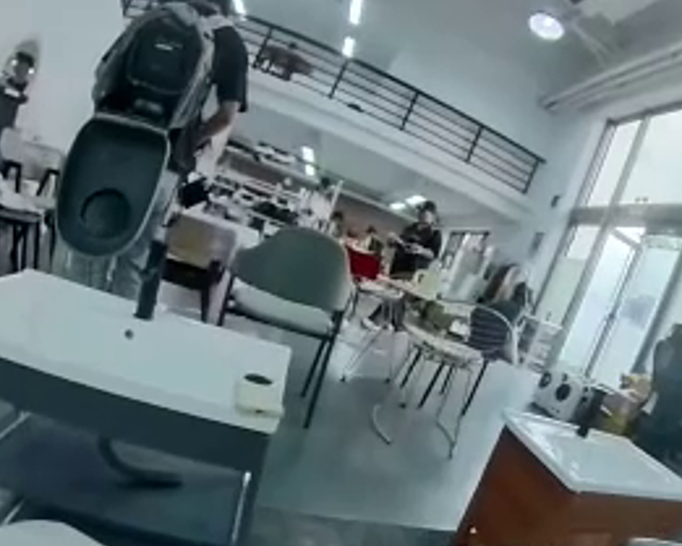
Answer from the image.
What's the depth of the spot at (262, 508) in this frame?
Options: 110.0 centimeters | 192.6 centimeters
110.0 centimeters

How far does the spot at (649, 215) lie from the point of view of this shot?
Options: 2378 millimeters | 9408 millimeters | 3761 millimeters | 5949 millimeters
3761 millimeters

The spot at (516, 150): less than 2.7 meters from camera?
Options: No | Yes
No

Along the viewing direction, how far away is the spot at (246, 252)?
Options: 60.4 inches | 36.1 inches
60.4 inches

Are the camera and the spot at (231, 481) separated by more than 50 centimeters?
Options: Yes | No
Yes

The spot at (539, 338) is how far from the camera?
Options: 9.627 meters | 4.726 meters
4.726 meters

